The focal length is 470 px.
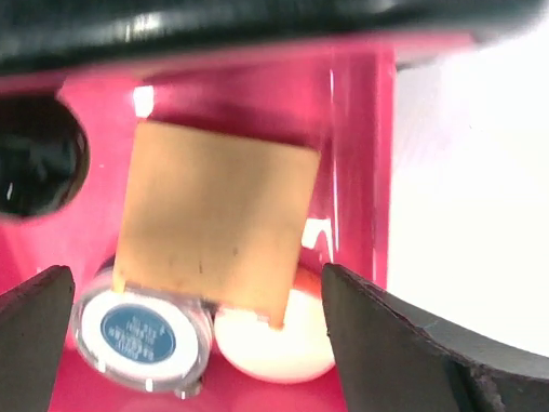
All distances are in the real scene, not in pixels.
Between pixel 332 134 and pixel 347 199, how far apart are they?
0.02 metres

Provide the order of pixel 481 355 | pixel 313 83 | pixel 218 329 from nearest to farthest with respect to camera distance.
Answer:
pixel 481 355 → pixel 313 83 → pixel 218 329

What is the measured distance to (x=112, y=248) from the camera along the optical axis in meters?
0.20

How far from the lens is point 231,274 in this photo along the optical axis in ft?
0.56

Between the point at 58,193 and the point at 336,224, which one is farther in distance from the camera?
the point at 336,224

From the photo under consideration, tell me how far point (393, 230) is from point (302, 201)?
0.09 meters

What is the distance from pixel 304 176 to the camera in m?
0.17

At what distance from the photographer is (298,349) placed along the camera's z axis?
19.7 centimetres

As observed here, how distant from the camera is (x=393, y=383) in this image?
0.10m

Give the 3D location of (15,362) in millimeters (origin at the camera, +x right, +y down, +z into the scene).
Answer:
(-57, 35, 94)

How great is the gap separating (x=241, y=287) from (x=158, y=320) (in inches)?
1.76

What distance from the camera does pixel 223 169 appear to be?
16.9 centimetres

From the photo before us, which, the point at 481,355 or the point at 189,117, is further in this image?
the point at 189,117

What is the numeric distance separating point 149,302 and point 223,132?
0.07 meters

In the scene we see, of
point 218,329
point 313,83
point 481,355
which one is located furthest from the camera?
point 218,329

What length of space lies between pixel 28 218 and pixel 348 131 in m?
0.11

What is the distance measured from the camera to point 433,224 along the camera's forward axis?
24.5cm

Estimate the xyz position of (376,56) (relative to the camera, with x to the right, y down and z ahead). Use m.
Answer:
(0.027, -0.040, 0.134)

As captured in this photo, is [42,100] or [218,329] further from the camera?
[218,329]

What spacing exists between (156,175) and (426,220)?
141mm

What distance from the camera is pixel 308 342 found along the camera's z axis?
19.6 cm

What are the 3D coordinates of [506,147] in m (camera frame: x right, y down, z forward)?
(0.105, -0.027, 0.235)

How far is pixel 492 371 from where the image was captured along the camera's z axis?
0.07 metres
